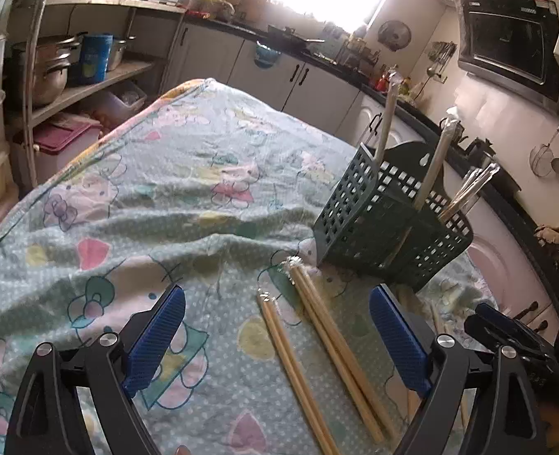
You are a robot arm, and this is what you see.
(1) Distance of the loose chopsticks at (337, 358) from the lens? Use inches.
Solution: 7.5 in
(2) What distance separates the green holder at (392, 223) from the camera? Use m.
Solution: 0.239 m
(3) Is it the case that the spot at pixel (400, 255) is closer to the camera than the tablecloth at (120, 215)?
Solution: no
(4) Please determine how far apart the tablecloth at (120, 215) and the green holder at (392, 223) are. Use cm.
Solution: 26.3 cm
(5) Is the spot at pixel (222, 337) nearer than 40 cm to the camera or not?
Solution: yes
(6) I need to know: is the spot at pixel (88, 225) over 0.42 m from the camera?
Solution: no
